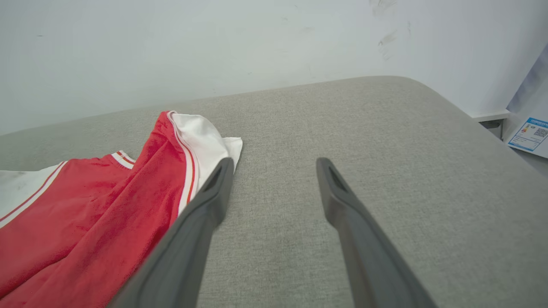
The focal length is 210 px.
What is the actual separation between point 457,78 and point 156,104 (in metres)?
0.903

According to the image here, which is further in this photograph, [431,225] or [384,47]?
[384,47]

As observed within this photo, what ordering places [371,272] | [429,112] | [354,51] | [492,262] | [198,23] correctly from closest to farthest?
[371,272]
[492,262]
[429,112]
[198,23]
[354,51]

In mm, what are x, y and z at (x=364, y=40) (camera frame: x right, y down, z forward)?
(234, -285, 533)

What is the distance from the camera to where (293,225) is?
200 millimetres

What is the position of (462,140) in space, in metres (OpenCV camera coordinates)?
(0.242, -0.013, 0.260)

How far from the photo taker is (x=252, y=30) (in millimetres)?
503

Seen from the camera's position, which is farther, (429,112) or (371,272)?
(429,112)

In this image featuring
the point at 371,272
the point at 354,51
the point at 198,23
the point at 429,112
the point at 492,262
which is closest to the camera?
the point at 371,272

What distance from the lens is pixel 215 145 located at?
24.1cm

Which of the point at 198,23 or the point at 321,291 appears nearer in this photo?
the point at 321,291

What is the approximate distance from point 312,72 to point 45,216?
58.7cm

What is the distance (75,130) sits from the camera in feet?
1.283

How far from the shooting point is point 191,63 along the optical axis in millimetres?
542

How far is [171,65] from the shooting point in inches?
21.32

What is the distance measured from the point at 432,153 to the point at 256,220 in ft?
0.732

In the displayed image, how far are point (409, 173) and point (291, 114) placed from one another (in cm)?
18.2

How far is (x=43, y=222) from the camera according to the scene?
0.693 feet

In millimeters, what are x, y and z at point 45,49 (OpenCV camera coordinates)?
(-571, -254, 490)

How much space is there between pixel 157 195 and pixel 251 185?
0.315 feet

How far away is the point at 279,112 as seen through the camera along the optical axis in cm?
34.6

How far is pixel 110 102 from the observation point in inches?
23.36

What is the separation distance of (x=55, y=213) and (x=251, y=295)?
231 millimetres
